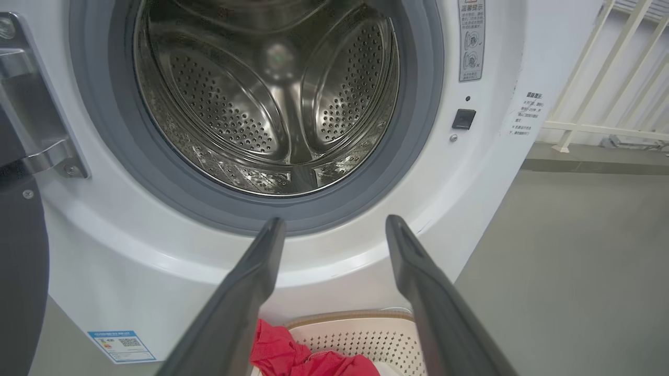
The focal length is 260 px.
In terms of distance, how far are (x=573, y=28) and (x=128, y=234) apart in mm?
527

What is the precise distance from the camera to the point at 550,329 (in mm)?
611

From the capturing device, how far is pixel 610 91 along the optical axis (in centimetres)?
134.9

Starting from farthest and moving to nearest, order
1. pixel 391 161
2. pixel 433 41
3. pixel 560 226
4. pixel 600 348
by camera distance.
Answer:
pixel 560 226, pixel 600 348, pixel 391 161, pixel 433 41

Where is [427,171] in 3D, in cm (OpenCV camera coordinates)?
(11.6, -4.0, 32.6)

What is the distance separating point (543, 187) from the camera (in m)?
1.263

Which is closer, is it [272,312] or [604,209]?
[272,312]

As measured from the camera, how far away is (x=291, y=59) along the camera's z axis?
1.748 ft

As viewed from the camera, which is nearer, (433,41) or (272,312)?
(433,41)

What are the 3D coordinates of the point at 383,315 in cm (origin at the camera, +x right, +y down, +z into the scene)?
(8.2, 19.9, 44.8)

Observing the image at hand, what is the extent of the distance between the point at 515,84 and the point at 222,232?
14.82 inches

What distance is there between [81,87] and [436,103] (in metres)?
0.337

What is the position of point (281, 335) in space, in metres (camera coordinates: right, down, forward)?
(-0.084, 0.201, 0.382)

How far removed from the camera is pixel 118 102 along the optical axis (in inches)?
8.87

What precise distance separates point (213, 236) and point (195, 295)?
4.03 inches

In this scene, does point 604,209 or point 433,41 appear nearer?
point 433,41

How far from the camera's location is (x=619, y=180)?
1429mm

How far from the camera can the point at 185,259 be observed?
33.4 centimetres

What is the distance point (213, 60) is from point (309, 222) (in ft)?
1.398

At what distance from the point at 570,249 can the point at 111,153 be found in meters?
1.250

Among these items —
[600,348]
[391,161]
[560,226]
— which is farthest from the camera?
[560,226]

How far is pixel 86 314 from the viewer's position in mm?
346

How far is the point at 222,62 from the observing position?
52.1 centimetres
